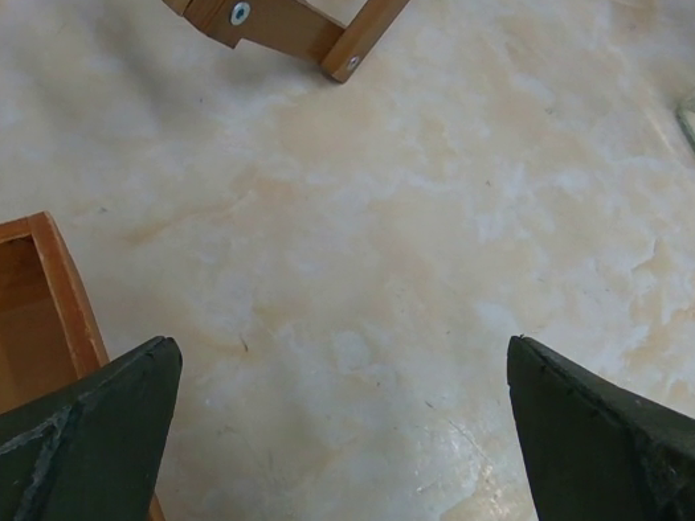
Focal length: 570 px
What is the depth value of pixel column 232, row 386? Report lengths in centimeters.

20.5 cm

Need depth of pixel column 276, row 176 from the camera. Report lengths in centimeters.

24.6 cm

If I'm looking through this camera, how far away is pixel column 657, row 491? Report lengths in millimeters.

79 mm

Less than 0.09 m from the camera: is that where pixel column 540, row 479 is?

No

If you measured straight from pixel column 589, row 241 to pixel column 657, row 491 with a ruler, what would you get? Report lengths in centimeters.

20.9 cm

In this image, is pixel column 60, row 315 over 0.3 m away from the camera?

No

